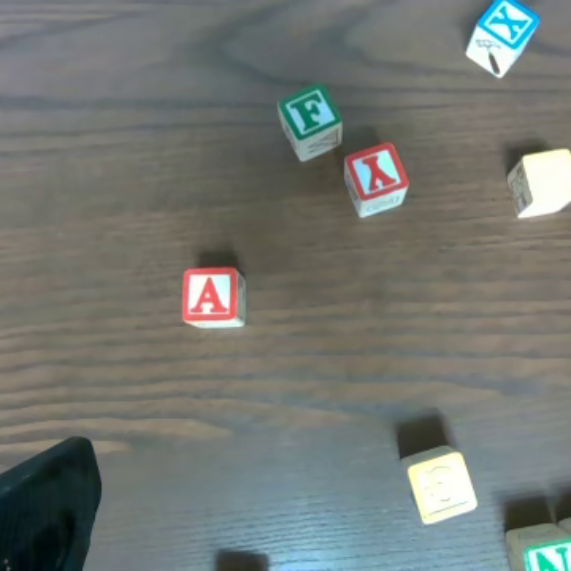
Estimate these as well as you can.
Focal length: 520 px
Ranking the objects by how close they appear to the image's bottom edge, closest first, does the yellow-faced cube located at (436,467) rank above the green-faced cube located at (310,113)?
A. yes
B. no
A
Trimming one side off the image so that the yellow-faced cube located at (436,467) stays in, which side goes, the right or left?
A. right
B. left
B
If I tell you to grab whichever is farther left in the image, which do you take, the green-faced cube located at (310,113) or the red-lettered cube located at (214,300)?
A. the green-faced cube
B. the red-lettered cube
B
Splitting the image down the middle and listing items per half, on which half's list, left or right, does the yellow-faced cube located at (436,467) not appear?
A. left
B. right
A
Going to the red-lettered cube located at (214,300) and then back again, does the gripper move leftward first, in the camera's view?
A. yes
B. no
A
